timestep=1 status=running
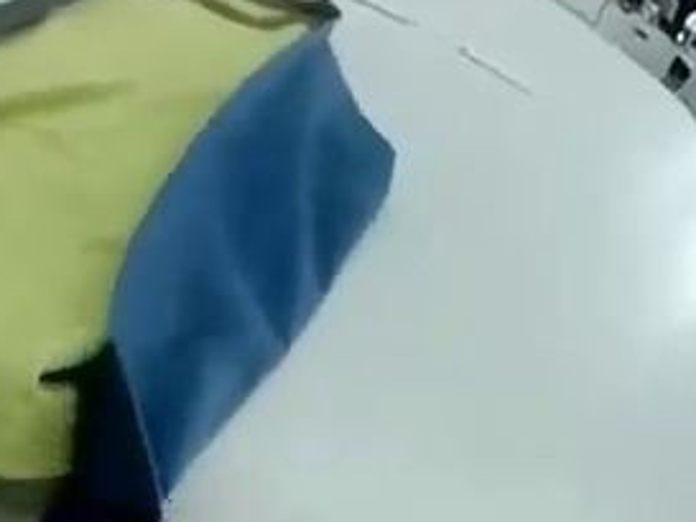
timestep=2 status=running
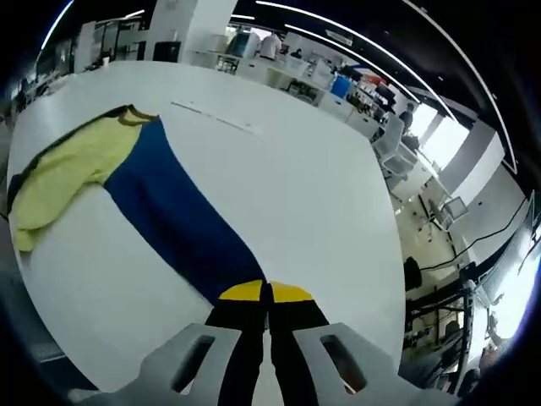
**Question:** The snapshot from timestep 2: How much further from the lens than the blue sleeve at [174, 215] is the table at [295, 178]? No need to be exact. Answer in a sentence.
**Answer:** The table at [295, 178] is farther from the camera than the blue sleeve at [174, 215] by 146 mm.

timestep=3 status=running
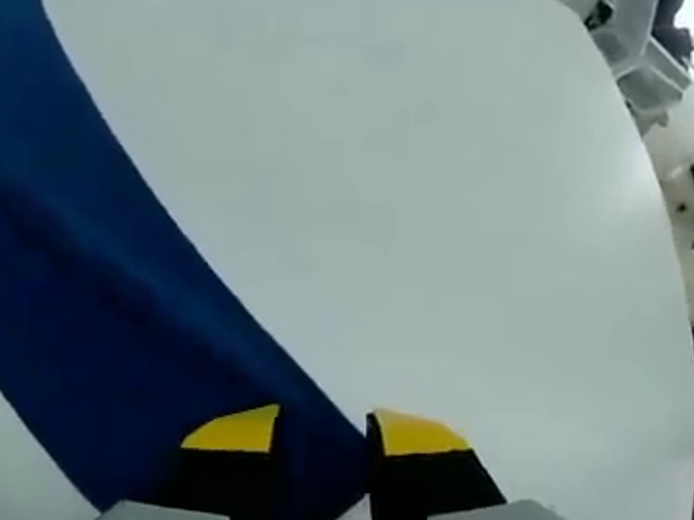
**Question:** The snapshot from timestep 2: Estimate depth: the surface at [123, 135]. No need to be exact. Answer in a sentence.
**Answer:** Relative to the camera, the surface at [123, 135] sits at a depth of 272 mm.

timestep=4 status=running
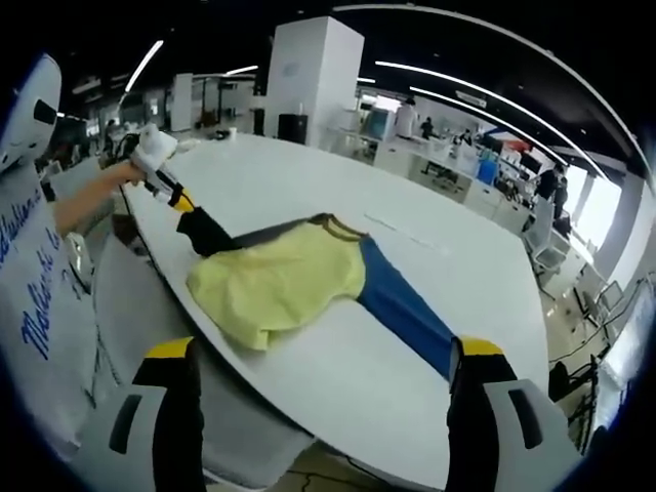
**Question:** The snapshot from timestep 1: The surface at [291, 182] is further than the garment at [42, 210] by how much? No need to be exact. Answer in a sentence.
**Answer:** Seen from the camera, the surface at [291, 182] lies further off than the garment at [42, 210] by about 48 mm.

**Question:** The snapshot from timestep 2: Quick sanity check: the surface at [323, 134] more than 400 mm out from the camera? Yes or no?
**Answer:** yes

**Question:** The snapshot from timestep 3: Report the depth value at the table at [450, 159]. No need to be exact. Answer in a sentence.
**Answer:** Looking through the camera, the table at [450, 159] is about 229 mm away.

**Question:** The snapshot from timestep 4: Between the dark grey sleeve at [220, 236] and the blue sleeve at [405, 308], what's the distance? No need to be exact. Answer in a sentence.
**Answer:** The real-world distance between the dark grey sleeve at [220, 236] and the blue sleeve at [405, 308] is approximately 408 mm.

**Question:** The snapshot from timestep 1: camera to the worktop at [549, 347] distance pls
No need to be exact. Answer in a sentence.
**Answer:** The worktop at [549, 347] appears at a camera distance of 297 mm.

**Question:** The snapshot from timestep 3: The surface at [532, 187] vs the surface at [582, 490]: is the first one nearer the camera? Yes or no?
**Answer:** no

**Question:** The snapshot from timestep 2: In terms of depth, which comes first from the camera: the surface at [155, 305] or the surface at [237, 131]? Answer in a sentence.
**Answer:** Of the surface at [155, 305] and the surface at [237, 131], the shallower in depth is the surface at [155, 305].

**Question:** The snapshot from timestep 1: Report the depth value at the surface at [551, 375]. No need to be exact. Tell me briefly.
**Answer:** The surface at [551, 375] is at a depth of 283 mm.

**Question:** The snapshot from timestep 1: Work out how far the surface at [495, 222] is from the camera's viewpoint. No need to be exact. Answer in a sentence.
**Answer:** Relative to the camera, the surface at [495, 222] sits at a depth of 348 mm.

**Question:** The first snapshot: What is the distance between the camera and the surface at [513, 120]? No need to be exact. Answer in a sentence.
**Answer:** The camera is separated from the surface at [513, 120] by 469 mm.

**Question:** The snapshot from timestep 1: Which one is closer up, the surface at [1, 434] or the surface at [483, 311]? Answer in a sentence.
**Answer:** When the surface at [1, 434] and the surface at [483, 311] are compared by distance to the camera, the closer is the surface at [1, 434].

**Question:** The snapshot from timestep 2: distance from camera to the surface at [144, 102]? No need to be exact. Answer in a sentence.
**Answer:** The surface at [144, 102] appears at a camera distance of 388 mm.

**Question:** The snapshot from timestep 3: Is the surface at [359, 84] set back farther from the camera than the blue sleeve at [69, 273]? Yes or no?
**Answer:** yes

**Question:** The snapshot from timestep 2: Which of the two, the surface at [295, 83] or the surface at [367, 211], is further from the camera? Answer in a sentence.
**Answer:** Depth comparison of the surface at [295, 83] and the surface at [367, 211]: the farther is the surface at [295, 83].

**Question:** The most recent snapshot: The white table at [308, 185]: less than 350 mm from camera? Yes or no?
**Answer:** no

